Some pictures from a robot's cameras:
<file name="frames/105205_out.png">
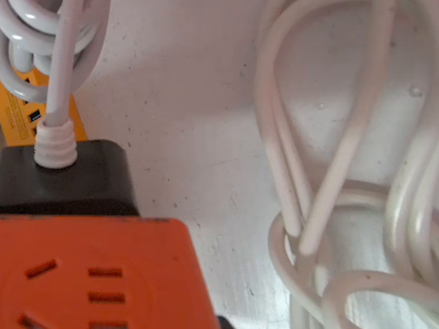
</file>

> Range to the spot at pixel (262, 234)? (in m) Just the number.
0.231
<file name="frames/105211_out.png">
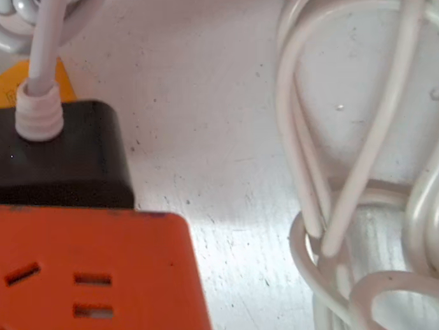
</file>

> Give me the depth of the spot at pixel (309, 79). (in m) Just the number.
0.234
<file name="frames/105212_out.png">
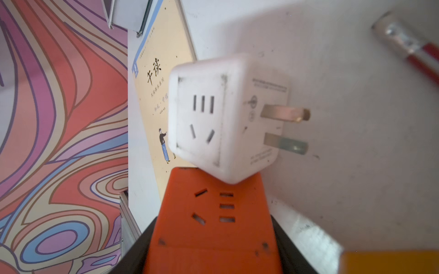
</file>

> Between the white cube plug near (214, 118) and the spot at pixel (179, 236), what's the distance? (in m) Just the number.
0.051
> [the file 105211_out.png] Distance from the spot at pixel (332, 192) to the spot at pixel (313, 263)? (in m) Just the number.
0.032
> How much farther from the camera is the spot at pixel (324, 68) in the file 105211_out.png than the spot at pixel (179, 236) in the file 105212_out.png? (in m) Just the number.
0.166
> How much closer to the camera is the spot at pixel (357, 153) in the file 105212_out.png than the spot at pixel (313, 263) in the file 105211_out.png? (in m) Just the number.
0.146
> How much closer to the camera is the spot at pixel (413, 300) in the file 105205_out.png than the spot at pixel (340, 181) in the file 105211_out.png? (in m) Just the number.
0.051
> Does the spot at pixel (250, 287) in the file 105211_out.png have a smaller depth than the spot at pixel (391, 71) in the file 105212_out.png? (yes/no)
no
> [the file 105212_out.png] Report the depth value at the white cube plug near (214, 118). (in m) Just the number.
0.076
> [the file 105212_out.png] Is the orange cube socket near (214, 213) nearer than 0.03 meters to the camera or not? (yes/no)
no
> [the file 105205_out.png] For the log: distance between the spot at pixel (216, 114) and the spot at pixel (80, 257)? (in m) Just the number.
0.150
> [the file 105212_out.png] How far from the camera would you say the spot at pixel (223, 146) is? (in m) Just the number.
0.074
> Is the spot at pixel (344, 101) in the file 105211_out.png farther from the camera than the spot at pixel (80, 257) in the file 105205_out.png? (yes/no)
yes
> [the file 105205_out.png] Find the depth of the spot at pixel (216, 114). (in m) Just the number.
0.228
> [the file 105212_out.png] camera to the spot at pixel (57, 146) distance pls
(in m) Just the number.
0.322
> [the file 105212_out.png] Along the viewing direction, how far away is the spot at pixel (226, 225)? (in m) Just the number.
0.068
